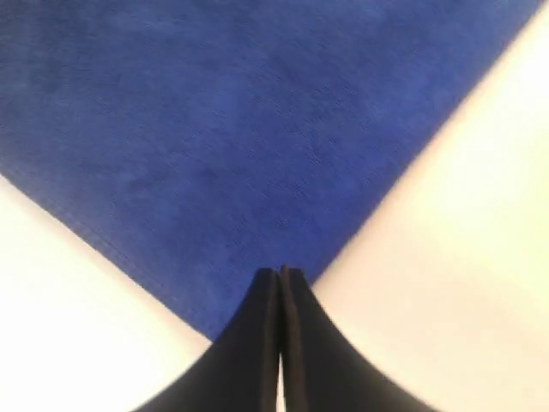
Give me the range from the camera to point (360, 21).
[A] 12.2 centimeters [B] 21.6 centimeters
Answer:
[B] 21.6 centimeters
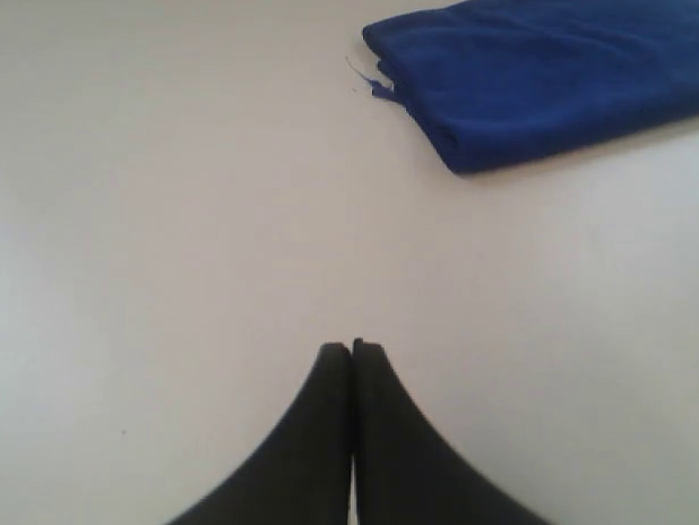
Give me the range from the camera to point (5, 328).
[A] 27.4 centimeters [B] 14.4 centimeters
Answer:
[A] 27.4 centimeters
